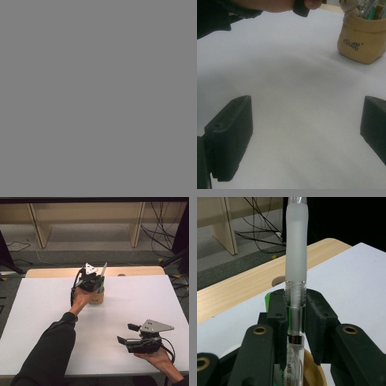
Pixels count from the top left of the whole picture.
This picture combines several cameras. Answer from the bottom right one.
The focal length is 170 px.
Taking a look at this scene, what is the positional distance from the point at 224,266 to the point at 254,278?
4.201 ft

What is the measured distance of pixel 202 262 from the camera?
60.76 inches

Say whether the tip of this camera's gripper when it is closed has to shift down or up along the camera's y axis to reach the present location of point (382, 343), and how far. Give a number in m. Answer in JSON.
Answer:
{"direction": "down", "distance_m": 0.064}

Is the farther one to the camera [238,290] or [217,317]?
[238,290]

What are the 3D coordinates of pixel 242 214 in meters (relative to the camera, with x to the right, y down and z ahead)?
(-0.430, -0.671, 1.464)

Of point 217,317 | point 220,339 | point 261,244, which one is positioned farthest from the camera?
point 261,244

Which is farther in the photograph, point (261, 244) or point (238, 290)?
point (261, 244)

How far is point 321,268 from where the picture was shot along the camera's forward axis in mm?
368

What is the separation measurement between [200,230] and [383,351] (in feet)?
7.679

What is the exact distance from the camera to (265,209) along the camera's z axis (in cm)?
156.3

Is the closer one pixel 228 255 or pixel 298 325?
pixel 298 325

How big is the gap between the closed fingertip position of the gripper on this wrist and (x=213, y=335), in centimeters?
17.5

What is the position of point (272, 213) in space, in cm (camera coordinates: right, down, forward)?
(-21.0, -84.9, 183.7)

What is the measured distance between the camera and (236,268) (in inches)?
59.50

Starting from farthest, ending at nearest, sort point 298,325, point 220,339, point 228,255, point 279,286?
point 228,255 > point 279,286 > point 220,339 > point 298,325

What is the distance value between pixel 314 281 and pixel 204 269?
4.613ft

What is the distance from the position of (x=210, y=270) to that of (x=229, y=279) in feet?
4.133

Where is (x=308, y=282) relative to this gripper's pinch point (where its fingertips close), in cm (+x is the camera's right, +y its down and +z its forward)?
(3.0, -2.5, 21.7)

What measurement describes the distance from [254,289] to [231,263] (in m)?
1.328

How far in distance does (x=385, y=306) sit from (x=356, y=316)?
0.059 meters

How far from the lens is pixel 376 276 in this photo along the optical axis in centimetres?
35.6

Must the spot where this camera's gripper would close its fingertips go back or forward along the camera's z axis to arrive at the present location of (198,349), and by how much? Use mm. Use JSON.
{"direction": "forward", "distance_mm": 104}

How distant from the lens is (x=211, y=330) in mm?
241

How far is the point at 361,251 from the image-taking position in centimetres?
42.5

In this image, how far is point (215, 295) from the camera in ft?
1.059

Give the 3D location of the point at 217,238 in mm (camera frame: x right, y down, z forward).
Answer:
(-826, -590, 1841)

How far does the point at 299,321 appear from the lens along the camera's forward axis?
95mm
